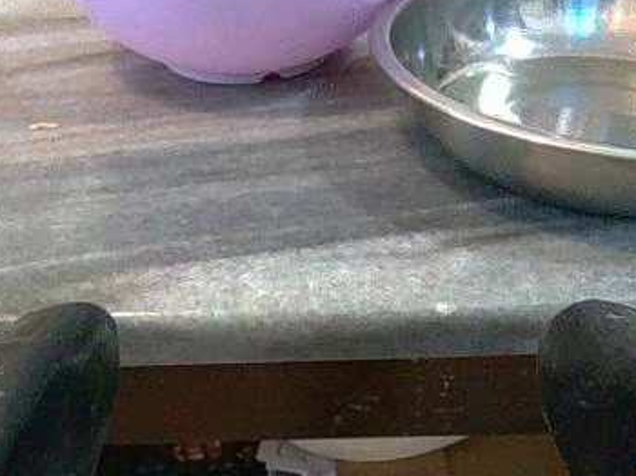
Quick one: the surface at <195, 122> or the surface at <19, 53>, which is farther out from the camera?
a) the surface at <195, 122> b) the surface at <19, 53>
Answer: b
Check whether the dish at <635, 84> lies at a greater depth than the surface at <351, 222>.
a) No b) Yes
Answer: b
Checking: how far is the surface at <587, 204> from the dish at <635, 84>?
a) 123 millimetres b) 82 millimetres c) 185 millimetres d) 278 millimetres
Answer: b
Does the camera see the surface at <587, 204> from a shorter distance than the surface at <580, 309>?
a) Yes b) No
Answer: b
what is distance of the surface at <438, 378> to the camera
a) 179 millimetres b) 321 millimetres
Answer: a
So how far away from us is the surface at <342, 151> in this picture?
a) 130 millimetres b) 75 millimetres c) 225 millimetres d) 43 millimetres
Answer: c
Tell me how far it is between the surface at <342, 151> and the surface at <438, 378>.
a) 132 millimetres b) 79 millimetres c) 48 millimetres
Answer: b
distance the surface at <195, 122> and the surface at <351, 222>
a) 39 millimetres b) 20 millimetres c) 76 millimetres
Answer: c
